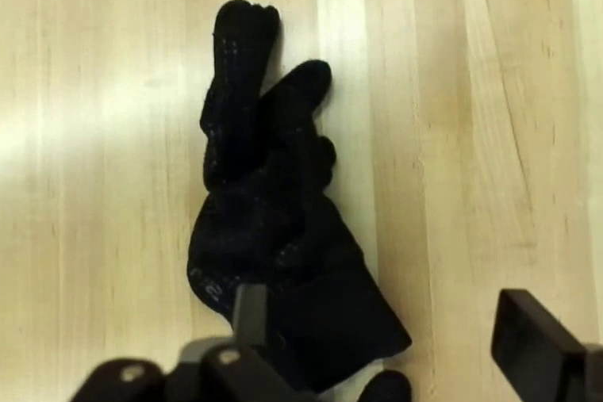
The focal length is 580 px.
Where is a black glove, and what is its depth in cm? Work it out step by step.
Location: (274, 241)
Endpoints: (215, 26), (323, 389)
Size in the image = sqrt((323 - 215)**2 + (389 - 26)**2) = 379 px
True size ~ 19.7 cm
Depth = focal length * true size / size in the image = 580 * 19.7 / 379 = 30.1 cm
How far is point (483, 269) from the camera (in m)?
0.303
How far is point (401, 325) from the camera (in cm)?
29.8
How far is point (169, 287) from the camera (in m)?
0.335
